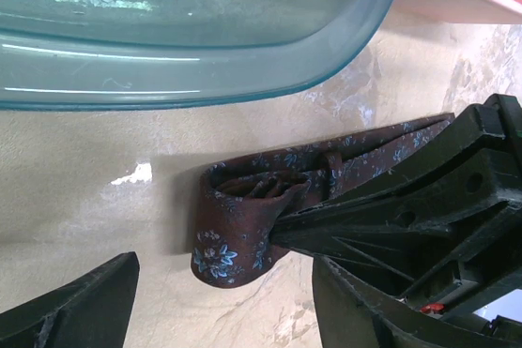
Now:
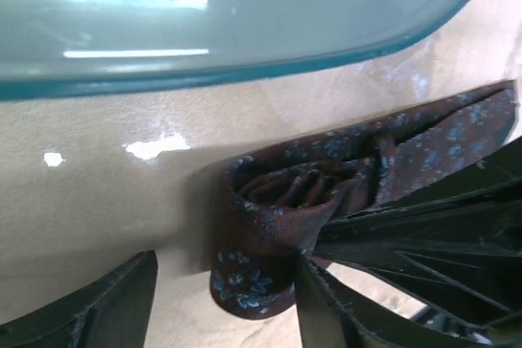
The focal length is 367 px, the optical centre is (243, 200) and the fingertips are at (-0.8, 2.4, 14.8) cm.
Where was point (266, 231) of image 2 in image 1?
[230, 213]
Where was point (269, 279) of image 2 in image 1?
[234, 252]
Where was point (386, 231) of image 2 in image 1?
[325, 221]
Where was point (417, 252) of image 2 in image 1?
[348, 237]
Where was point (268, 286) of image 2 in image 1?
[233, 259]
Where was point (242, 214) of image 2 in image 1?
[213, 200]
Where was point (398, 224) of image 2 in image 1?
[334, 215]
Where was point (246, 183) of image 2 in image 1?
[220, 184]
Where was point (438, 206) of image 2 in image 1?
[361, 202]
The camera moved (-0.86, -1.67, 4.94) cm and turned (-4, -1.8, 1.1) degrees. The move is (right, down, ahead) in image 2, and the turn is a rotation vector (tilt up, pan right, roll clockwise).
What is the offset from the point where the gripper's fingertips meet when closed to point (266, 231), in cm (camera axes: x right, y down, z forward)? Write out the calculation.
In image 1: (230, 213)
Lens distortion: small
Without the rotation = (230, 213) rotated by (4, 1.8, -1.1) degrees = (242, 188)
Disparity in y = 188 - 231 = -43 px
Pixels from centre = 188 - 200 = -12 px
Depth = (focal length × move down - pixels from centre × move ahead) / disparity = (367 × (-1.67) - (-12) × 4.94) / (-43) = (-612.89 - (-59.28)) / (-43) = -553.61 / (-43) = 12.9 cm
Right of the camera = (x - centre x) × depth / focal length = (266 - 243) × 12.9 / 367 = 0.8 cm
Down from the camera = (y - centre y) × depth / focal length = (231 - 200) × 12.9 / 367 = 1.1 cm
From the fingertips = (right, down, depth) - fingertips = (0.8, 1.1, 12.9) - (-0.8, 2.4, 14.8) = (1.6, -1.3, -1.9) cm
Would the fingertips close on that exact spot? no
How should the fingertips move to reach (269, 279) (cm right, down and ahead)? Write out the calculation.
In image 1: (234, 252)
Lens distortion: small
Without the rotation = (234, 252) rotated by (4, 1.8, -1.1) degrees = (246, 226)
Disparity in y = 226 - 279 = -53 px
Pixels from centre = 226 - 200 = 26 px
Depth = (focal length × move down - pixels from centre × move ahead) / disparity = (367 × (-1.67) - 26 × 4.94) / (-53) = (-612.89 - 128.44) / (-53) = -741.33 / (-53) = 14.0 cm
Right of the camera = (x - centre x) × depth / focal length = (269 - 243) × 14.0 / 367 = 1.0 cm
Down from the camera = (y - centre y) × depth / focal length = (279 - 200) × 14.0 / 367 = 3.0 cm
From the fingertips = (right, down, depth) - fingertips = (1.0, 3.0, 14.0) - (-0.8, 2.4, 14.8) = (1.8, 0.6, -0.8) cm
Would the fingertips close on that exact spot? yes
